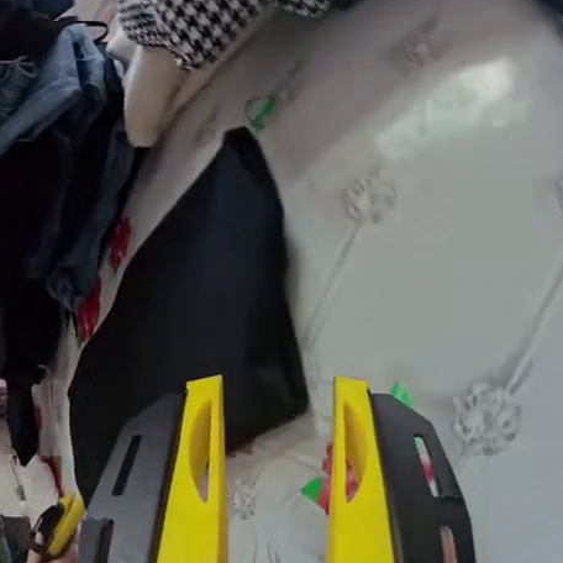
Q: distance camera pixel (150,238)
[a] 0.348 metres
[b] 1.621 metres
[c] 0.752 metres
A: [a]
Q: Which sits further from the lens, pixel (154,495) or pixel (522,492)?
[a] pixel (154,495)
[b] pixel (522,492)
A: [b]
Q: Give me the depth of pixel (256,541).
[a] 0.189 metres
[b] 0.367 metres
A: [a]
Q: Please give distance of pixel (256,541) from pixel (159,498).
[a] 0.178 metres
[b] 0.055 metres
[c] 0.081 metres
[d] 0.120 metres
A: [a]
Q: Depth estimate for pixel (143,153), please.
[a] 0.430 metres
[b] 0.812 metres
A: [a]
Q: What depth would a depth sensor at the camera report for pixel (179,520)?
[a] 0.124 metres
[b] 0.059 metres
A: [b]
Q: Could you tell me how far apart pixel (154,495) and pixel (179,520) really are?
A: 0.009 metres
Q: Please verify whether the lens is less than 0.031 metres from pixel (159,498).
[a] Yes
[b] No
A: [b]
